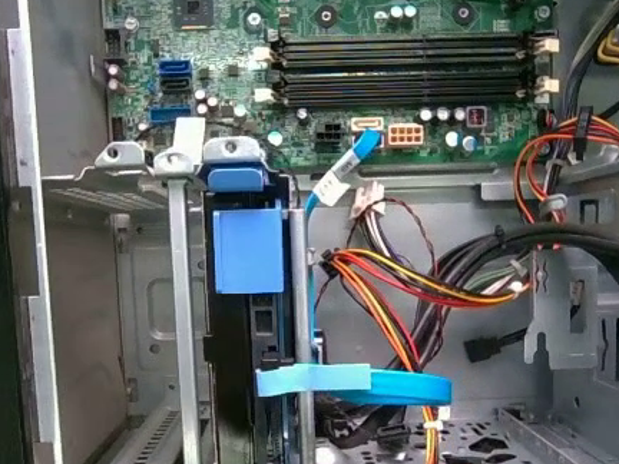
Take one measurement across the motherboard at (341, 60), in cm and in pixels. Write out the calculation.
Actual size ≈ 23.1 cm
Edge pixels: (106, 60), (545, 60)
Apparent size = 545 - 106 = 439 px
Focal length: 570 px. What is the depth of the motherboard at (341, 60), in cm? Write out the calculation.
Depth = focal length × actual size / apparent size = 570 × 23.1 / 439 = 30.0 cm
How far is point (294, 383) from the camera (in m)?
0.171
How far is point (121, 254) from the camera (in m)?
0.326
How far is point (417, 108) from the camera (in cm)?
30.9
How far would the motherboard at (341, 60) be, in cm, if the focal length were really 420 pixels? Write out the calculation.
Depth = focal length × actual size / apparent size = 420 × 23.1 / 439 = 22.1 cm
